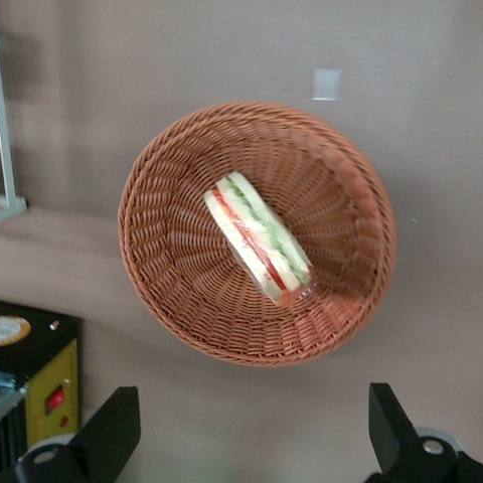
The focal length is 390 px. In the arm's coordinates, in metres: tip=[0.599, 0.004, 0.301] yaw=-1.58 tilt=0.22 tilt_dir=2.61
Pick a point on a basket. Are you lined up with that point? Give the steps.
Basket: pixel (325, 190)
Spot straight below the gripper: (296, 204)
Offset right in the image ≈ 0.032 m
Offset up in the image ≈ 0.015 m
Image right, in the arm's axes = (cos(yaw), sin(yaw)) = (cos(-1.58), sin(-1.58)) = (-0.009, -1.000)
Image up, in the arm's axes = (-sin(yaw), cos(yaw)) = (1.000, -0.009)
Move = offset right × image right + offset up × image up = 0.032 × (-0.009, -1.000) + 0.015 × (1.000, -0.009) = (0.015, -0.032) m
New position = tip + move = (0.599, 0.004) + (0.015, -0.032) = (0.614, -0.028) m
Length of the move = √(0.015² + (-0.032)²) = 0.035 m
Lined up (within 0.02 m)? 0.035 ≥ 0.02, so no
